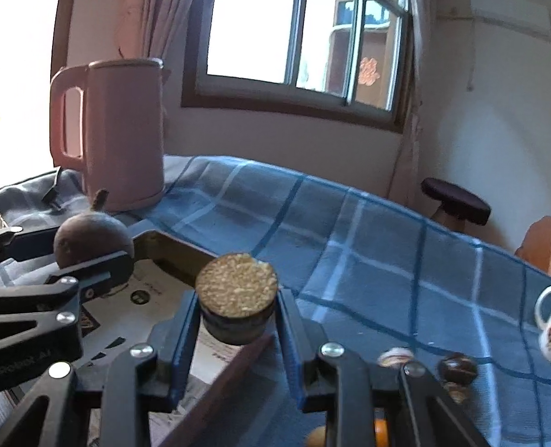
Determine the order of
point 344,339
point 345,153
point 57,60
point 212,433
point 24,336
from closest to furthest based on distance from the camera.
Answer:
point 24,336 → point 212,433 → point 344,339 → point 57,60 → point 345,153

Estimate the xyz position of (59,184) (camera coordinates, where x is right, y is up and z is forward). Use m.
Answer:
(-0.368, 0.071, 0.371)

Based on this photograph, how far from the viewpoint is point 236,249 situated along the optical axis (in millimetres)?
339

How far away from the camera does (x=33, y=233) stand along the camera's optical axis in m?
0.121

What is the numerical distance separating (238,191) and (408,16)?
2404 mm

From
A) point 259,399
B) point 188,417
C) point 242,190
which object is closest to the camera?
point 188,417

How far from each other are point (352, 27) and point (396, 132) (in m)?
0.972

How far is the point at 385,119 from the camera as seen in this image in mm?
2043

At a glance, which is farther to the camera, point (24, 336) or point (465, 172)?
point (465, 172)

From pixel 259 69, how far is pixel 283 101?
0.219 meters

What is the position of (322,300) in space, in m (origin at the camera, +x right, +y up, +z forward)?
(0.050, -0.078, 0.276)

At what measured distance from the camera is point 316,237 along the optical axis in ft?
1.228

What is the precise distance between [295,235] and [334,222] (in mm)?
64

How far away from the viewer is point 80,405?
0.053 metres

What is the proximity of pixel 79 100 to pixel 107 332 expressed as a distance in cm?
99.3

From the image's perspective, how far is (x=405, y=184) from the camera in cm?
228.8

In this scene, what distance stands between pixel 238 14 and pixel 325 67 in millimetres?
690

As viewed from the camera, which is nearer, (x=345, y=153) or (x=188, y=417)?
(x=188, y=417)

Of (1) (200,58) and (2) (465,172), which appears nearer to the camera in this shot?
(1) (200,58)

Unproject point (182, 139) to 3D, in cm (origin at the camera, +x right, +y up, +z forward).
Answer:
(-39.9, 37.0, 113.5)

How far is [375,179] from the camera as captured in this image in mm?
2231

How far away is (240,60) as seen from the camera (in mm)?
1220

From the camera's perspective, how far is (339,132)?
5.674 ft
